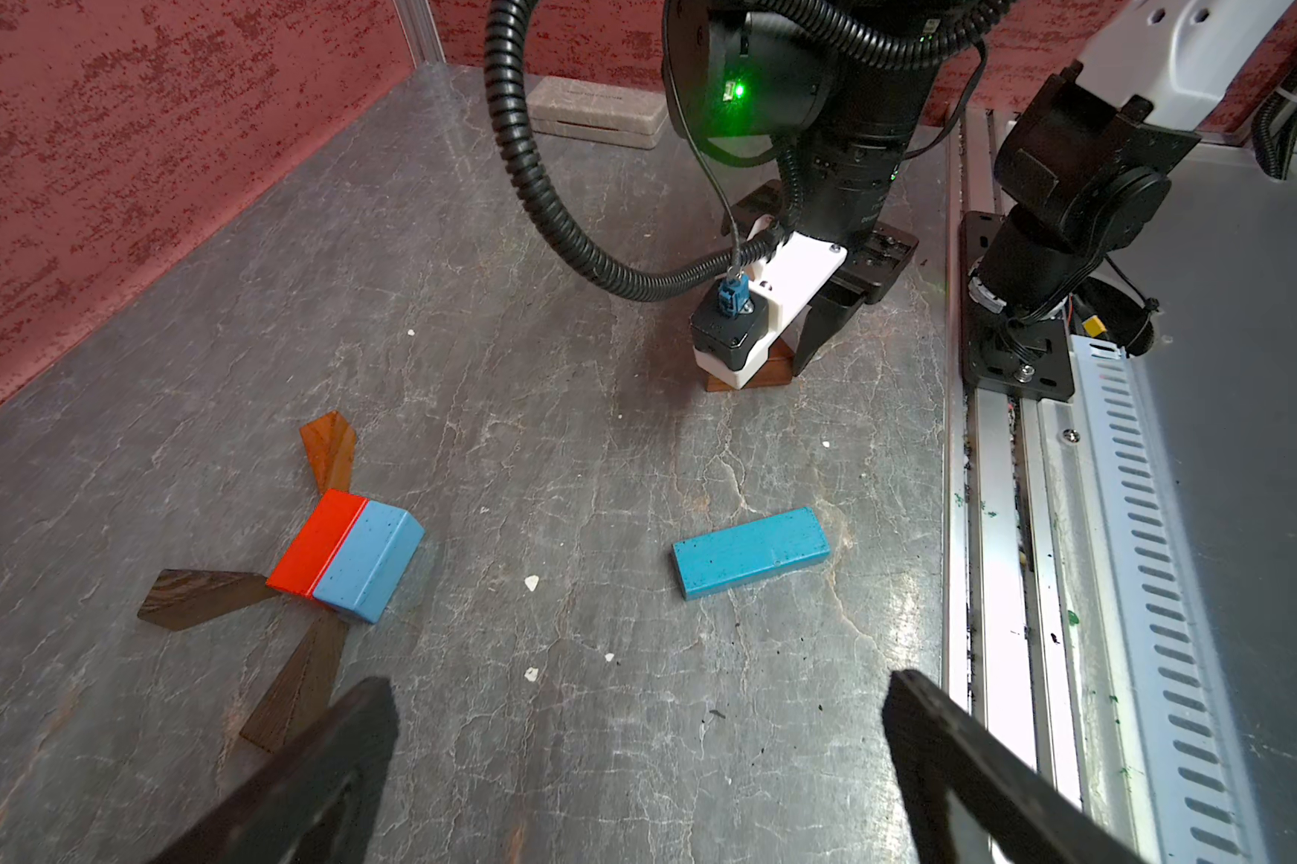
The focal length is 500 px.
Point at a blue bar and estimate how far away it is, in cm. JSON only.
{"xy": [781, 543], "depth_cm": 30.0}
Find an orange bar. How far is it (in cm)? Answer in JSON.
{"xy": [295, 577], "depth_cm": 28.5}
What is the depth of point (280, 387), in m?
0.402
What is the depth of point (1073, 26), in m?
0.516
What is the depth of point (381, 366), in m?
0.410
